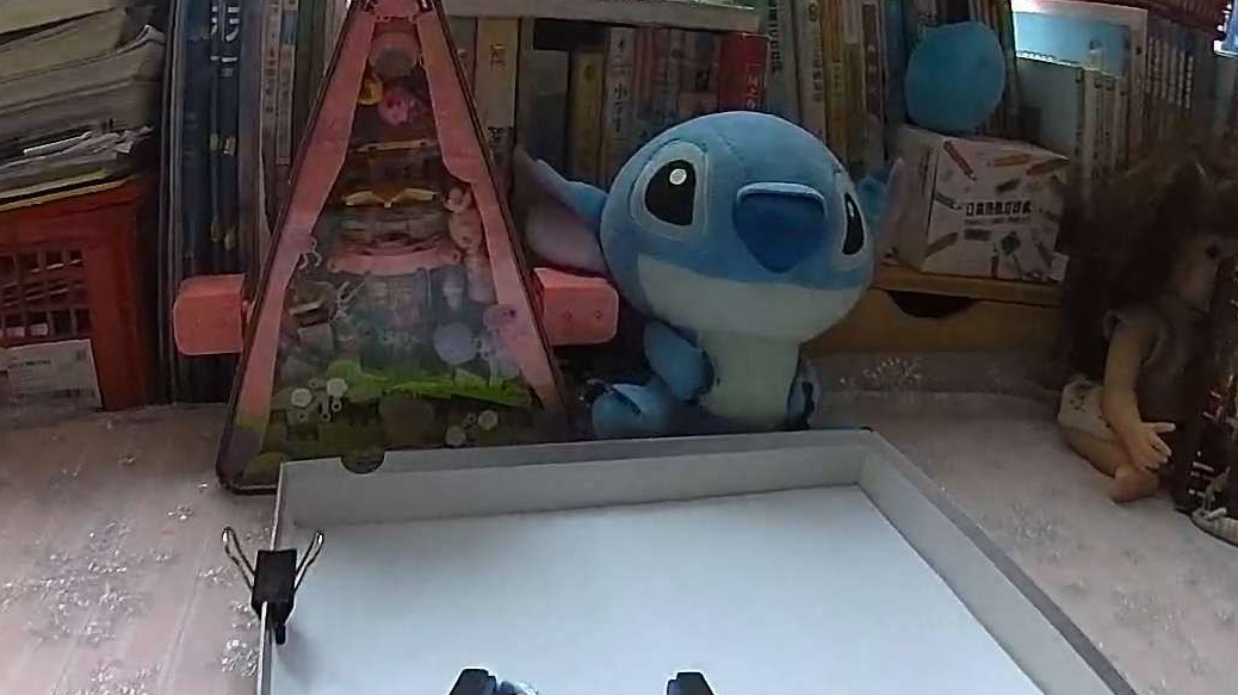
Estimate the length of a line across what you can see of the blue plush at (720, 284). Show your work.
Actual span ≈ 16.4 cm
Edges: (681, 124), (756, 430)
Span in pixels = √((756 − 681)² + (430 − 124)²) = 315 px
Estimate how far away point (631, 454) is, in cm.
43.2
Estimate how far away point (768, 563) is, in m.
0.406
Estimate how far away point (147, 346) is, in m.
0.474
